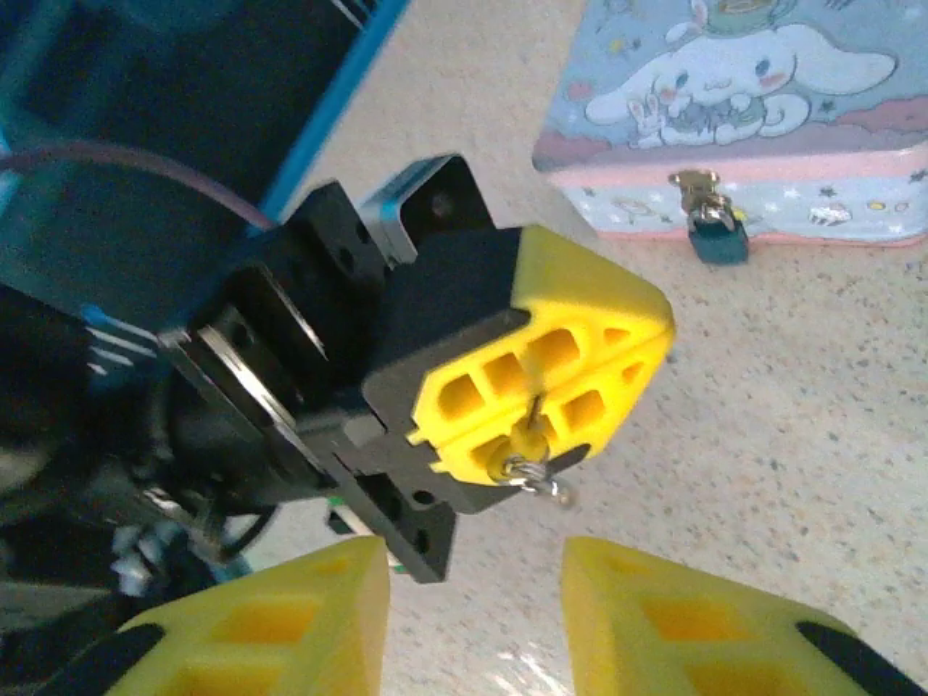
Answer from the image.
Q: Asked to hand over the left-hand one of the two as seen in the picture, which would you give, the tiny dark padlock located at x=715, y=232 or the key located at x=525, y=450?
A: the key
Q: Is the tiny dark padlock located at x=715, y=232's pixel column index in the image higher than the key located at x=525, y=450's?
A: yes
